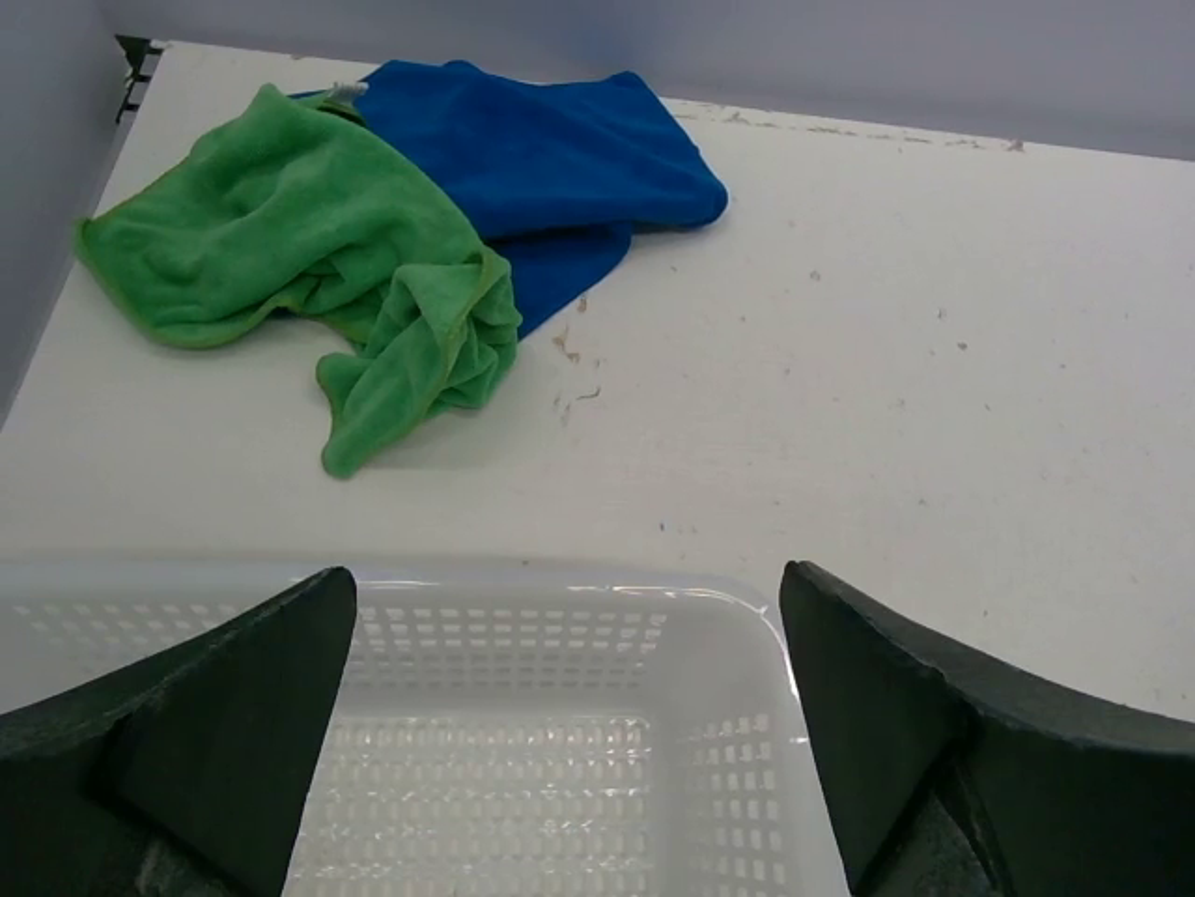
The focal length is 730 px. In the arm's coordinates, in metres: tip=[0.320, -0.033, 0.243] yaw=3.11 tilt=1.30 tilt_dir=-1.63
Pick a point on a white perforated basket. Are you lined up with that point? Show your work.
White perforated basket: at (546, 733)
Going straight down, the gripper lands at: (542, 712)
Error right in the picture ≈ 0.002 m
Error up in the picture ≈ -0.010 m
Picture right, in the arm's axes = (cos(yaw), sin(yaw)) = (cos(3.11), sin(3.11)) = (-1.000, 0.032)
Picture up, in the arm's axes = (-sin(yaw), cos(yaw)) = (-0.032, -1.000)
Move = error right · picture right + error up · picture up = 0.002 · (-1.000, 0.032) + (-0.010) · (-0.032, -1.000) = (-0.002, 0.010) m
New position = tip + move = (0.320, -0.033) + (-0.002, 0.010) = (0.318, -0.023) m
Length of the move = √((-0.002)² + 0.010²) = 0.010 m
Lined up (within 0.02 m)? 0.010 < 0.02, so yes
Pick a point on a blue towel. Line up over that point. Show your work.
Blue towel: at (553, 169)
Going straight down, the gripper lands at: (542, 712)
Error right in the picture ≈ -0.005 m
Error up in the picture ≈ 0.327 m
Picture right, in the arm's axes = (cos(yaw), sin(yaw)) = (cos(3.11), sin(3.11)) = (-1.000, 0.032)
Picture up, in the arm's axes = (-sin(yaw), cos(yaw)) = (-0.032, -1.000)
Move = error right · picture right + error up · picture up = -0.005 · (-1.000, 0.032) + 0.327 · (-0.032, -1.000) = (-0.005, -0.327) m
New position = tip + move = (0.320, -0.033) + (-0.005, -0.327) = (0.315, -0.360) m
Length of the move = √((-0.005)² + (-0.327)²) = 0.327 m
Lined up before moving (within 0.02 m)? 0.327 ≥ 0.02, so no
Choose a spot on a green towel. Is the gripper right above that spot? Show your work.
Green towel: at (288, 213)
Going straight down, the gripper lands at: (542, 712)
Error right in the picture ≈ -0.143 m
Error up in the picture ≈ 0.237 m
Picture right, in the arm's axes = (cos(yaw), sin(yaw)) = (cos(3.11), sin(3.11)) = (-1.000, 0.032)
Picture up, in the arm's axes = (-sin(yaw), cos(yaw)) = (-0.032, -1.000)
Move = error right · picture right + error up · picture up = -0.143 · (-1.000, 0.032) + 0.237 · (-0.032, -1.000) = (0.135, -0.242) m
New position = tip + move = (0.320, -0.033) + (0.135, -0.242) = (0.455, -0.275) m
Length of the move = √(0.135² + (-0.242)²) = 0.277 m
Lined up (within 0.02 m)? 0.277 ≥ 0.02, so no
